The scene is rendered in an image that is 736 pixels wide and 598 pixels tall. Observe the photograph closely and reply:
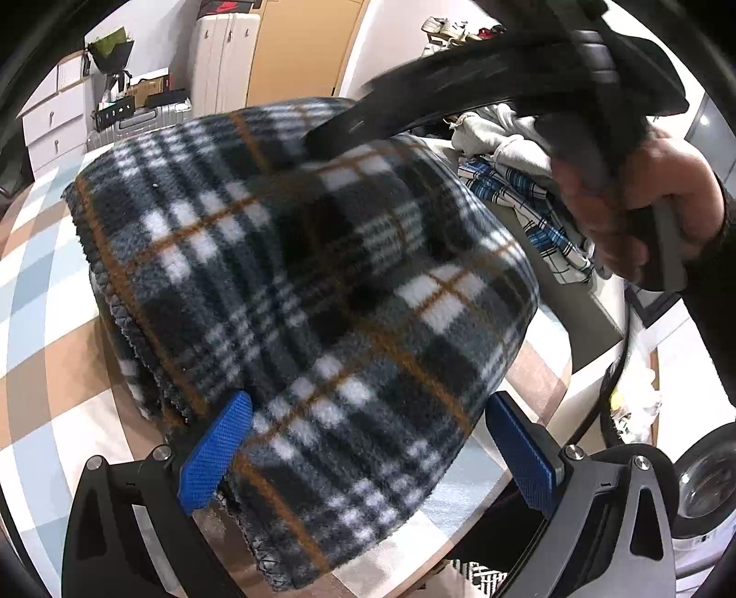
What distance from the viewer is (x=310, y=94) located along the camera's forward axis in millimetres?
1674
